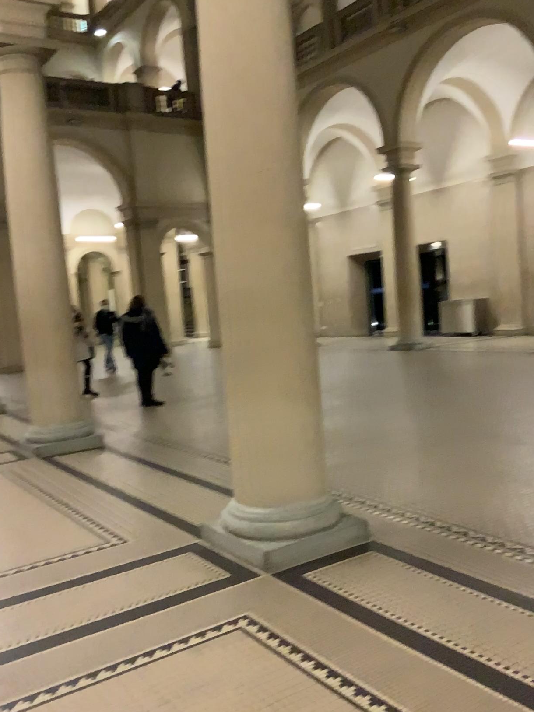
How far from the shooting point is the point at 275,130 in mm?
3767

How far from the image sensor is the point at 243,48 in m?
3.69

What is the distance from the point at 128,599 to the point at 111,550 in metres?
0.77

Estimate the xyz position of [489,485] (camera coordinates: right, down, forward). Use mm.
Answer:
(1503, 872, 4709)

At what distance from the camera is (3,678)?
9.08 feet

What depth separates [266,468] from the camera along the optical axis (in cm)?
384

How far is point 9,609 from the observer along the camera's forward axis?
3.40m

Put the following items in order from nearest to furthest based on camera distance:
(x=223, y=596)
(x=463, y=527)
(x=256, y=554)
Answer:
(x=223, y=596)
(x=256, y=554)
(x=463, y=527)

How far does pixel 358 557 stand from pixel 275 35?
2875mm

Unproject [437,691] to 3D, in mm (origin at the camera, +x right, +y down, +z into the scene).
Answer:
(598, 1182, 2452)

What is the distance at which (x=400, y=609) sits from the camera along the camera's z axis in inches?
122

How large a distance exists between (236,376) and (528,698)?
2.10 meters

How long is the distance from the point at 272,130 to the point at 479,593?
2.55 metres

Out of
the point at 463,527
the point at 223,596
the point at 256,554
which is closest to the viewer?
the point at 223,596

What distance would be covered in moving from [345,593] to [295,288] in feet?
5.21

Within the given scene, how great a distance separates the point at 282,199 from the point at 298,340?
0.77 m

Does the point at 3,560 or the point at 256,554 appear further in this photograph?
the point at 3,560

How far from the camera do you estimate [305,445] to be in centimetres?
391

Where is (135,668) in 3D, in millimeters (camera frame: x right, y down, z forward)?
(-523, 1239, 2773)

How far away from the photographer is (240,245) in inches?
147

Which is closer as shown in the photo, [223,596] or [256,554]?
[223,596]

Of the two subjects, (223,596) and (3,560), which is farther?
(3,560)

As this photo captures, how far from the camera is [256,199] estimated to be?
3732 mm
